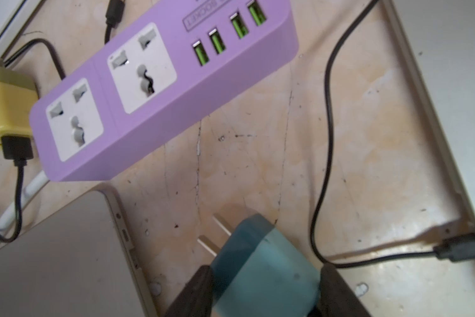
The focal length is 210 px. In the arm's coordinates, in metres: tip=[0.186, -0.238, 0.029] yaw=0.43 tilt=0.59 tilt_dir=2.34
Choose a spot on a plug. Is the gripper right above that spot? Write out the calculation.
Plug: pixel (460, 247)
Going straight down, the gripper lands at: (263, 276)
Offset right in the image ≈ 0.083 m
Offset up in the image ≈ 0.014 m
Image right, in the arm's axes = (cos(yaw), sin(yaw)) = (cos(0.43), sin(0.43)) = (0.909, 0.417)
Image up, in the arm's axes = (-sin(yaw), cos(yaw)) = (-0.417, 0.909)
Move = offset right × image right + offset up × image up = 0.083 × (0.909, 0.417) + 0.014 × (-0.417, 0.909) = (0.070, 0.047) m
New position = tip + move = (0.186, -0.238) + (0.070, 0.047) = (0.256, -0.191) m
Length of the move = √(0.070² + 0.047²) = 0.084 m
Lined up (within 0.02 m)? 0.084 ≥ 0.02, so no
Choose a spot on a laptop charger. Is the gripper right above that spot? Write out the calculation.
Laptop charger: pixel (253, 255)
Going straight down, the gripper lands at: (263, 276)
Offset right in the image ≈ -0.003 m
Offset up in the image ≈ 0.011 m
Image right, in the arm's axes = (cos(yaw), sin(yaw)) = (cos(0.43), sin(0.43)) = (0.909, 0.417)
Image up, in the arm's axes = (-sin(yaw), cos(yaw)) = (-0.417, 0.909)
Move = offset right × image right + offset up × image up = -0.003 × (0.909, 0.417) + 0.011 × (-0.417, 0.909) = (-0.007, 0.009) m
New position = tip + move = (0.186, -0.238) + (-0.007, 0.009) = (0.179, -0.229) m
Length of the move = √((-0.007)² + 0.009²) = 0.011 m
Lined up (within 0.02 m)? 0.011 < 0.02, so yes
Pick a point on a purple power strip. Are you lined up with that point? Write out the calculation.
Purple power strip: pixel (161, 77)
Going straight down, the gripper lands at: (263, 276)
Offset right in the image ≈ -0.049 m
Offset up in the image ≈ 0.087 m
Image right, in the arm's axes = (cos(yaw), sin(yaw)) = (cos(0.43), sin(0.43)) = (0.909, 0.417)
Image up, in the arm's axes = (-sin(yaw), cos(yaw)) = (-0.417, 0.909)
Move = offset right × image right + offset up × image up = -0.049 × (0.909, 0.417) + 0.087 × (-0.417, 0.909) = (-0.081, 0.059) m
New position = tip + move = (0.186, -0.238) + (-0.081, 0.059) = (0.105, -0.179) m
Length of the move = √((-0.081)² + 0.059²) = 0.100 m
Lined up (within 0.02 m)? 0.100 ≥ 0.02, so no
